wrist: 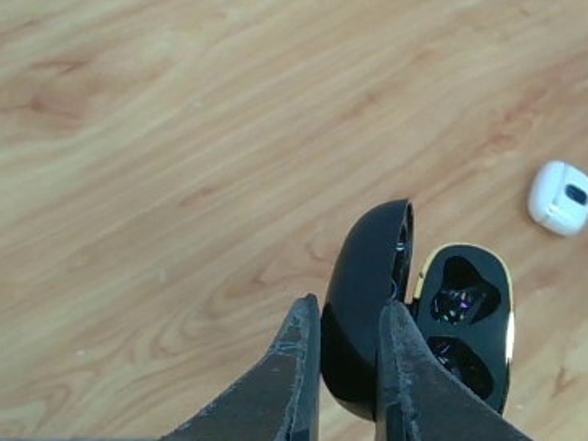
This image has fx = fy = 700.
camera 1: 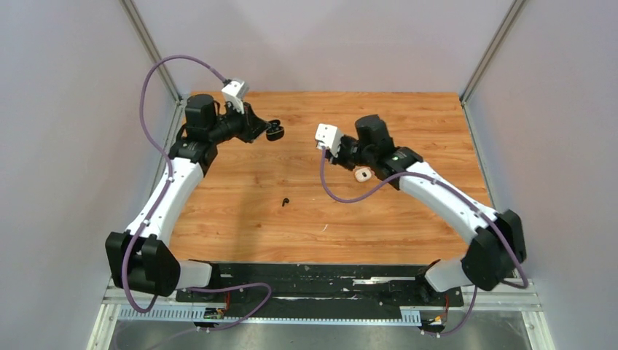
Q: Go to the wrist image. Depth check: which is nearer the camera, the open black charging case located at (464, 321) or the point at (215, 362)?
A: the open black charging case located at (464, 321)
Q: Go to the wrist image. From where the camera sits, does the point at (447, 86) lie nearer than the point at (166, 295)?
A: no
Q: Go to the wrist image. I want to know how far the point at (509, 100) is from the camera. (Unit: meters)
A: 0.54 metres
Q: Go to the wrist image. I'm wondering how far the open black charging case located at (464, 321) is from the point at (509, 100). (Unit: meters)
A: 0.42 metres
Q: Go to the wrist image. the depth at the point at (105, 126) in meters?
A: 0.47 metres
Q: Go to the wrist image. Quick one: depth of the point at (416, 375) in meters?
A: 0.10 metres
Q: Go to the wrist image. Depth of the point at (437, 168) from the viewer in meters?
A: 0.50 metres
